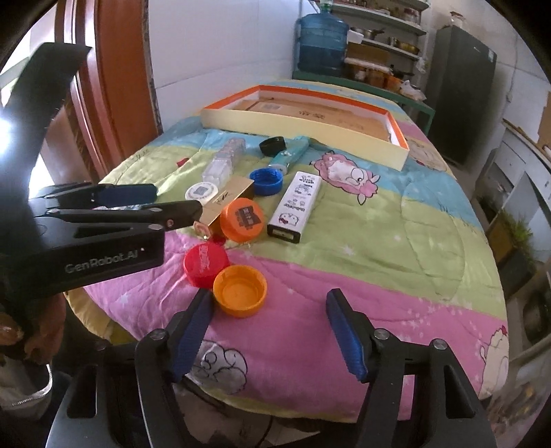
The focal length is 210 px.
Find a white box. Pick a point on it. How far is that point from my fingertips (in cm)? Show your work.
Where the fingertips would meet: pixel (273, 294), depth ≈ 12.9 cm
White box: pixel (288, 223), depth ≈ 15.0 cm
Forward = object depth − fingertip depth = 15.0 − 12.9 = 2.1 cm
Right of the fingertips ≈ 1.0 cm
Down from the fingertips ≈ -4.5 cm
Total distance = √(forward² + right² + down²) = √(2.1² + 1.0² + (-4.5)²) = 5.1 cm
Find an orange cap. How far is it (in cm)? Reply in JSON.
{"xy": [240, 288], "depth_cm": 12.3}
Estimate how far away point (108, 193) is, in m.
0.132
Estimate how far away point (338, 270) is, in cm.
13.8
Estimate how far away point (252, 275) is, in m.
0.124
